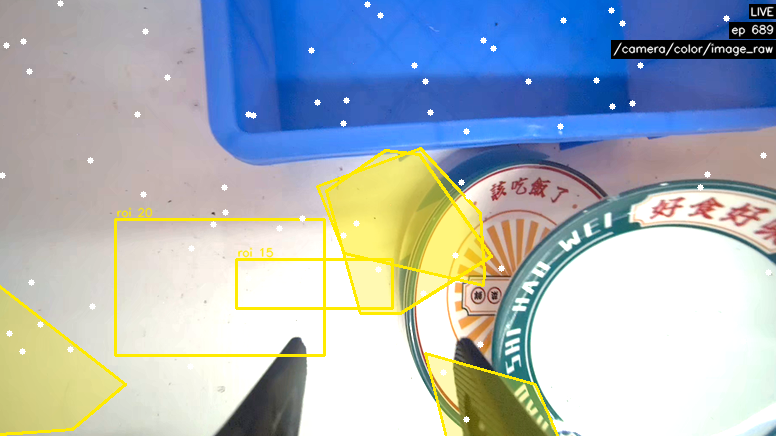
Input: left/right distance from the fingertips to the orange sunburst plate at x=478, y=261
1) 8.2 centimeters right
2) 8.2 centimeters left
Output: 1
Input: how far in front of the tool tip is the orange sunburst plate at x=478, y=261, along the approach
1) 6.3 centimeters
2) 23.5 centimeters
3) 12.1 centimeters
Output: 3
